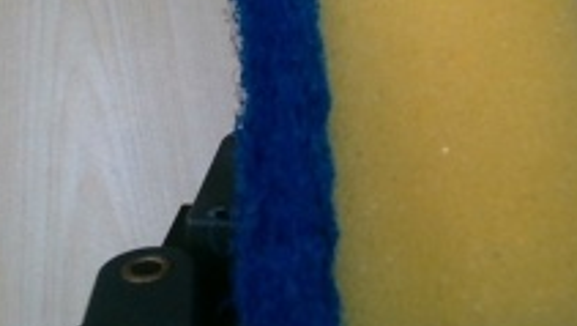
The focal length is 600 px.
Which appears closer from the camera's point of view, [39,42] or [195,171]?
[195,171]

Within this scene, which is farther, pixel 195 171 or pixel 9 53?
pixel 9 53

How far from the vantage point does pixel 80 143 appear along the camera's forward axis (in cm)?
21.6

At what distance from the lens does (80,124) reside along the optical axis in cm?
21.8

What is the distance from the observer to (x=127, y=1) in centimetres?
23.2

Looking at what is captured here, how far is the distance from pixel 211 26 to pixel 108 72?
4.2 cm

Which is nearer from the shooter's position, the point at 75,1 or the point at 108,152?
the point at 108,152

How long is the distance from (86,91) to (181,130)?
0.133 ft

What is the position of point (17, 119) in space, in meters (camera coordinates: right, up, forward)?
(-0.099, 0.016, 0.221)

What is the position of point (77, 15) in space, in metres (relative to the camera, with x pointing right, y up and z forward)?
(-0.082, 0.058, 0.233)

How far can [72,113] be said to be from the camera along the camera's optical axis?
0.220 meters

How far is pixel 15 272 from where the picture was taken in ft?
0.672

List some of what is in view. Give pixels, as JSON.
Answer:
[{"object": "sponge", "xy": [425, 72]}]

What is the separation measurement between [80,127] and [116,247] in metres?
0.047

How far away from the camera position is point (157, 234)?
20.3 centimetres

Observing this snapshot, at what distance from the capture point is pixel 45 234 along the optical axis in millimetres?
208

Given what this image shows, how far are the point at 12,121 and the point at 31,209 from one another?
0.115 ft

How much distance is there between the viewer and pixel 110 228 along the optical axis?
0.675ft
